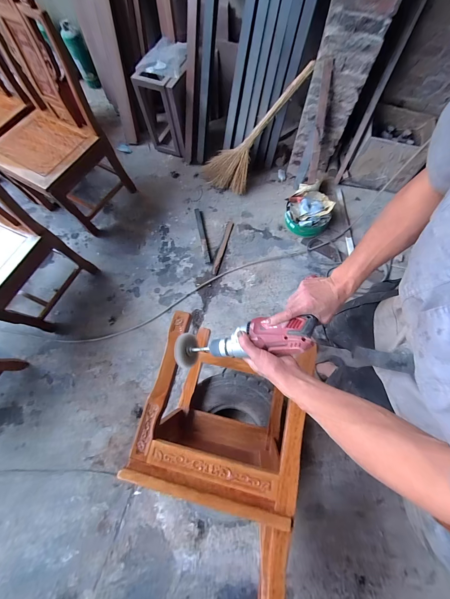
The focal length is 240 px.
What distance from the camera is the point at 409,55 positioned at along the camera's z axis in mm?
978

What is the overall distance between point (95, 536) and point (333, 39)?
7.220 feet

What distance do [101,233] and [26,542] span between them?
1.40 m

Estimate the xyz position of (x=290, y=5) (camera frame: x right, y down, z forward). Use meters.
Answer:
(0.288, -1.282, 0.918)

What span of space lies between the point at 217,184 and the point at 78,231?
884 mm

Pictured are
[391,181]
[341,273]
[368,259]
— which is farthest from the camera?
[391,181]

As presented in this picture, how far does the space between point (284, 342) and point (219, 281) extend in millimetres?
915

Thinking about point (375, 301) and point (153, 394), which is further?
point (153, 394)

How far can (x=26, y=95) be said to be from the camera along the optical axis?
1167mm

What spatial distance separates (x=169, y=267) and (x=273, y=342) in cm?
104.1

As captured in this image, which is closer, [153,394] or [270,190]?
[153,394]

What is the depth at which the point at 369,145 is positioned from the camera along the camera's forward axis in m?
1.15

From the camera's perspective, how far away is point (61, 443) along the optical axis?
1.17m

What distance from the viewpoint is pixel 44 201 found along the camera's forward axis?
1.42m

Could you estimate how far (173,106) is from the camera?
1319 mm

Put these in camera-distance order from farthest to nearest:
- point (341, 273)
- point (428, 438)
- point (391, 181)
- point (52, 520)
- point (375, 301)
point (391, 181) → point (52, 520) → point (375, 301) → point (341, 273) → point (428, 438)

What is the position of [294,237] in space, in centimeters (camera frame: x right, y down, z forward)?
(41.4, -37.5, 135.3)

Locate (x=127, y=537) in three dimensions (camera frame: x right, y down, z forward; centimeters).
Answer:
(-38.2, 94.0, 106.6)

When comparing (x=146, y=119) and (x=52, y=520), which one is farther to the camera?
(x=146, y=119)

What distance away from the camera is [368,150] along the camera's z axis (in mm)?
1169

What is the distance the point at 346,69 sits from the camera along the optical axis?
0.91 m

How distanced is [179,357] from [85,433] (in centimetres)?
91.0

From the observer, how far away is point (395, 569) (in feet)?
3.13
